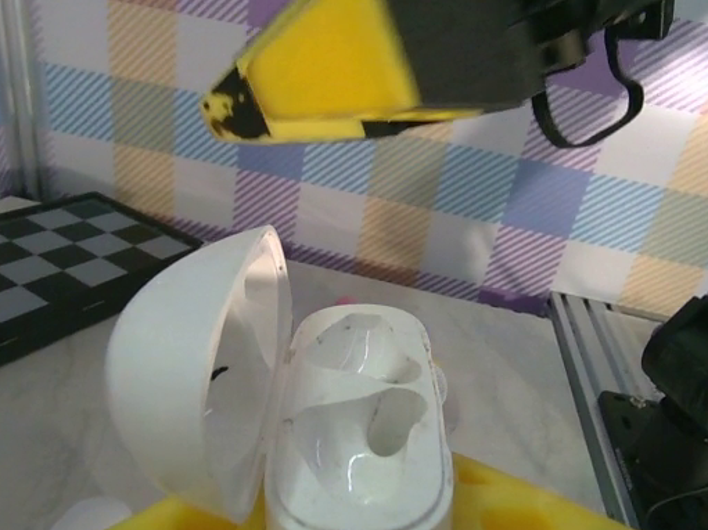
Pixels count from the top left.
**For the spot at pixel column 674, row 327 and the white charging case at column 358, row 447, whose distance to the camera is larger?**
spot at pixel column 674, row 327

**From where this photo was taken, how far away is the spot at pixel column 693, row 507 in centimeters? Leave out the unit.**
39.1

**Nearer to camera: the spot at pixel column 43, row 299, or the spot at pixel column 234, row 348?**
spot at pixel column 234, row 348

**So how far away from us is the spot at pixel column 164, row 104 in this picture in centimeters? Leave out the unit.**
70.7

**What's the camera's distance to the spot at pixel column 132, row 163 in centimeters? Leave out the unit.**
74.9

